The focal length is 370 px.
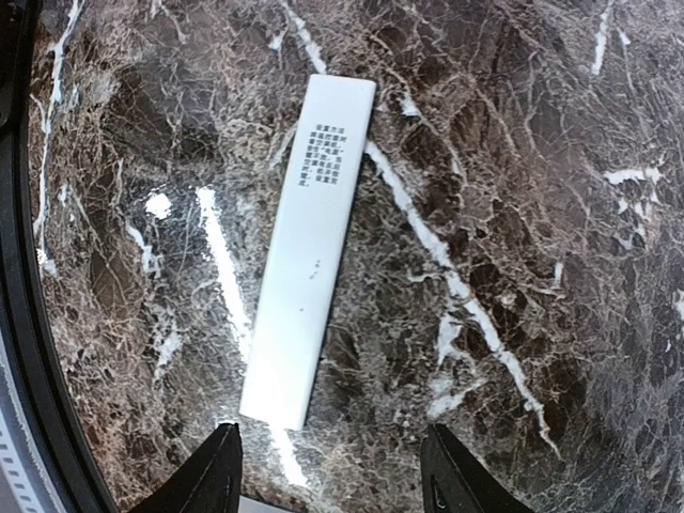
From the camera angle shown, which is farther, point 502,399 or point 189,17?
point 189,17

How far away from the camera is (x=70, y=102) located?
170 mm

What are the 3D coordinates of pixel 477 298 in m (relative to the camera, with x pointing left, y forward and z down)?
(-0.059, 0.139, 0.017)

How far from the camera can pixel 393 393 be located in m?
0.142

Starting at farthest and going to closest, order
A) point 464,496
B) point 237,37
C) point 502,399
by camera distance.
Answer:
point 237,37 > point 502,399 > point 464,496

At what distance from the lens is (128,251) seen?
0.159 metres

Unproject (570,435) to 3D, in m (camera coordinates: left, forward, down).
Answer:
(-0.110, 0.131, 0.082)

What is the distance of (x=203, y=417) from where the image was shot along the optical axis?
0.152m

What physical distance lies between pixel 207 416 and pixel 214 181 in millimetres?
107

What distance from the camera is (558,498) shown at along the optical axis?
12.9cm

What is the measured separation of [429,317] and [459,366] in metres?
0.024

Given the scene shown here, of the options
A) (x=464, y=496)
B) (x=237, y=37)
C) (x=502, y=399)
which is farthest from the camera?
(x=237, y=37)

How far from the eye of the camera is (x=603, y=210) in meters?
0.132

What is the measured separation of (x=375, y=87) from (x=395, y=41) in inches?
1.15

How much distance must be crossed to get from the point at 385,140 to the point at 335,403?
111 millimetres

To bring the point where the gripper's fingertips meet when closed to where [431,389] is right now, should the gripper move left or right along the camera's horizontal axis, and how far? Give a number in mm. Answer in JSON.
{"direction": "right", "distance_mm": 40}

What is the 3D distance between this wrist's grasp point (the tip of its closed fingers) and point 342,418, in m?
0.053

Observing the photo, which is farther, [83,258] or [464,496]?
[83,258]

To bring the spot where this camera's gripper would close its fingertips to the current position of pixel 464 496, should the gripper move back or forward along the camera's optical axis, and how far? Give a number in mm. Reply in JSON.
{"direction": "back", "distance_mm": 33}

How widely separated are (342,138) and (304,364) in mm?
93

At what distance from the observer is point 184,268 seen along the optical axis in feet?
0.508

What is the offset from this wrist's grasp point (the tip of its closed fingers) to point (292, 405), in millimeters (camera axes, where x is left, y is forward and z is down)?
(17, 50, 10)

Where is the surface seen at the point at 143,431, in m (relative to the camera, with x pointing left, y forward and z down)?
(0.096, 0.156, 0.089)

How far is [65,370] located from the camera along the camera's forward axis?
6.44 inches

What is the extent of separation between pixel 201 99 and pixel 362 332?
5.12 inches

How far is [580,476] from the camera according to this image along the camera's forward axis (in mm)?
128

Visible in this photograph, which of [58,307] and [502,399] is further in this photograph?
[58,307]
